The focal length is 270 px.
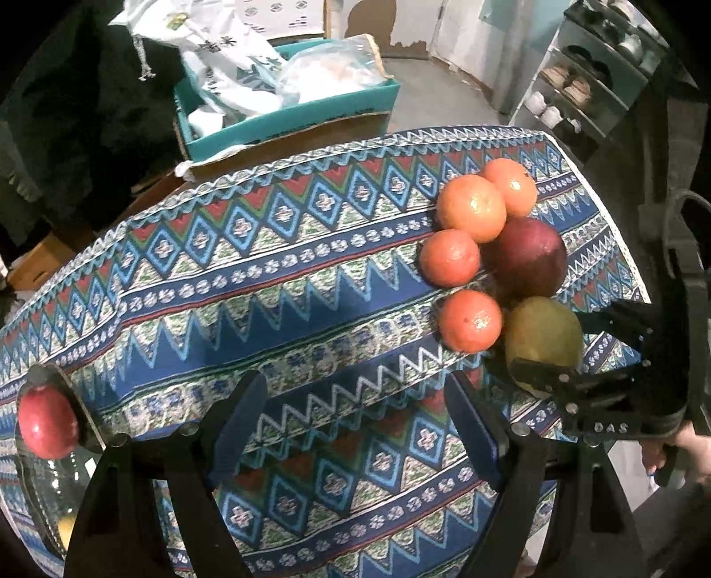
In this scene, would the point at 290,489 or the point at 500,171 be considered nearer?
the point at 290,489

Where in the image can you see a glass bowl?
[31, 497]

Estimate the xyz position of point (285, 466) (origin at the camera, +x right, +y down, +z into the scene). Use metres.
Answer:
(-0.044, 0.109, 0.151)

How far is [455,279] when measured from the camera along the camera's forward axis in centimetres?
19.5

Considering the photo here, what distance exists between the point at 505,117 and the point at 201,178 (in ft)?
4.660

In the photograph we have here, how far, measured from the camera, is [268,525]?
126 millimetres

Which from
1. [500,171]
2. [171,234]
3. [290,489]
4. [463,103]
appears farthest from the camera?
[463,103]

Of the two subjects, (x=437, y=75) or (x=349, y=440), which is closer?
(x=349, y=440)

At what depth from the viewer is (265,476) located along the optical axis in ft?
0.471

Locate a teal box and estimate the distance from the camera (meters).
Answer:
(288, 111), 0.302 meters

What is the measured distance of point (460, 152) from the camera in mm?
263

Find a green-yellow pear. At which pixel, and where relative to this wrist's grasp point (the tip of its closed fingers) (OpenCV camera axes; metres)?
(544, 333), offset (0.133, -0.011, 0.025)

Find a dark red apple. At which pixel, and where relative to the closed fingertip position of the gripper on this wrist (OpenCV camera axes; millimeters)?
(529, 258), offset (140, -68, 52)

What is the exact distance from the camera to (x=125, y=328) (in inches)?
5.93

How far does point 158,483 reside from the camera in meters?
0.120

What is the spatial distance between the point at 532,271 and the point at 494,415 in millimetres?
156

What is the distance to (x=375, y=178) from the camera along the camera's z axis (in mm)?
231

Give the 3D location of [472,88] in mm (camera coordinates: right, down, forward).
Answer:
(676, -1201, 1089)

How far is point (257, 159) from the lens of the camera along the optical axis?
0.351 metres

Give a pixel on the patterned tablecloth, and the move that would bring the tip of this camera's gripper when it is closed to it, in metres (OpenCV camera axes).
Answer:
(266, 275), offset (-0.066, -0.053, 0.070)

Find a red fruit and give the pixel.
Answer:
(46, 423)

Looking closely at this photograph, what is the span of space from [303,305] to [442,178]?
193 millimetres

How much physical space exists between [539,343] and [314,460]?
17.2 centimetres
